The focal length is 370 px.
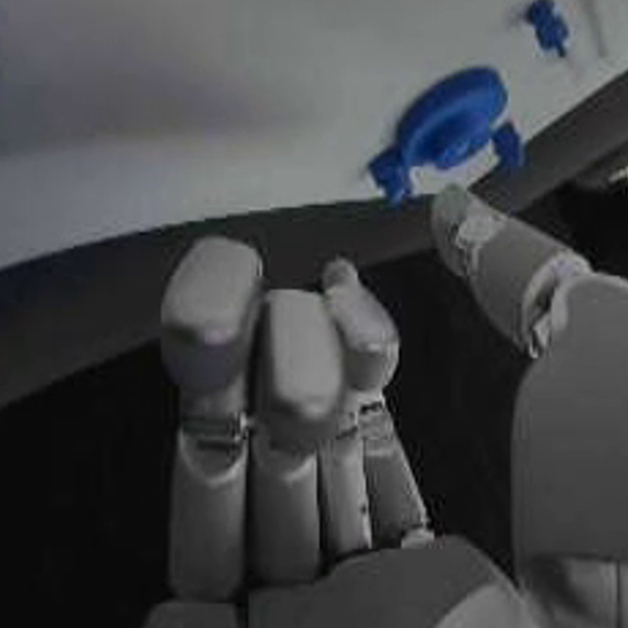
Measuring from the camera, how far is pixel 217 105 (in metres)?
0.113

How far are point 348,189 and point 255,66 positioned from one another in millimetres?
122

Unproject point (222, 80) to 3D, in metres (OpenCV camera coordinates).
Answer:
(-0.030, -0.055, 0.105)

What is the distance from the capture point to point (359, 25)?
0.341 feet

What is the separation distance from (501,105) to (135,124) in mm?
160

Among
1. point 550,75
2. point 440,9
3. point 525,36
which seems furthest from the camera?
point 550,75

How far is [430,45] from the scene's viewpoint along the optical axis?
0.405 ft

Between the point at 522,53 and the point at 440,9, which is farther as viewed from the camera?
the point at 522,53

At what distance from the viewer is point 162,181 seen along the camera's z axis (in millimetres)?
134

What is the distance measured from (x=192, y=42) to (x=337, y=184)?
0.429ft

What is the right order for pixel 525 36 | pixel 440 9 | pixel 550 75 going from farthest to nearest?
pixel 550 75
pixel 525 36
pixel 440 9

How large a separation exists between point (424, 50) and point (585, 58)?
0.131 m

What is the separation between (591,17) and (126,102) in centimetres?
19.3

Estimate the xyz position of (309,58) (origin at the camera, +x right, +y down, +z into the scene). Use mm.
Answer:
(-5, -66, 111)

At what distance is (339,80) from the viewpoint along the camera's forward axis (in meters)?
0.128

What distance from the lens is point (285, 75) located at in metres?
0.114

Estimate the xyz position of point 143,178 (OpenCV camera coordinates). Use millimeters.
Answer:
(-62, -37, 126)

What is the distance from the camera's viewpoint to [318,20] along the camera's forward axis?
0.097 m

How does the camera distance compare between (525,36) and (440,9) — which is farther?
(525,36)

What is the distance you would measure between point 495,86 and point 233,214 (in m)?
0.138

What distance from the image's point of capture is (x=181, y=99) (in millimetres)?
104

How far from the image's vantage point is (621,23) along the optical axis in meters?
0.123
